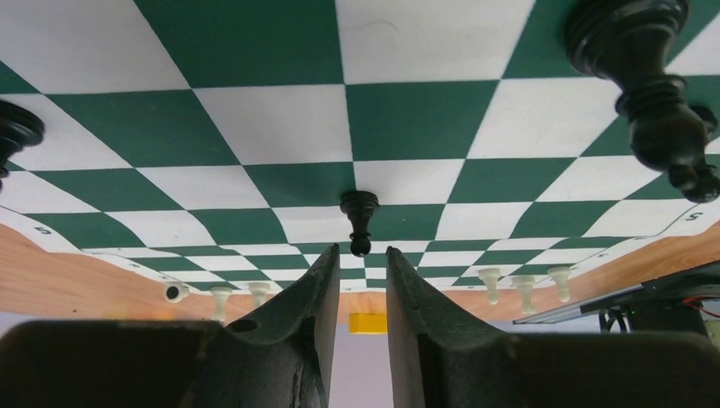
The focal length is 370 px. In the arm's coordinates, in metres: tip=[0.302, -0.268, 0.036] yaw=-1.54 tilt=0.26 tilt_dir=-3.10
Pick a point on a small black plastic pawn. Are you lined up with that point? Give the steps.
Small black plastic pawn: pixel (358, 201)
Going straight down, the gripper lands at: (363, 207)
Error right in the picture ≈ -0.003 m
Error up in the picture ≈ 0.013 m
Picture right, in the arm's axes = (cos(yaw), sin(yaw)) = (cos(-1.54), sin(-1.54)) = (0.031, -1.000)
Picture up, in the arm's axes = (-sin(yaw), cos(yaw)) = (1.000, 0.031)
Move = error right × picture right + error up × picture up = -0.003 × (0.031, -1.000) + 0.013 × (1.000, 0.031) = (0.013, 0.003) m
New position = tip + move = (0.302, -0.268) + (0.013, 0.003) = (0.315, -0.265) m
Length of the move = √(0.013² + 0.003²) = 0.013 m
Lined up (within 0.02 m)? 0.013 < 0.02, so yes
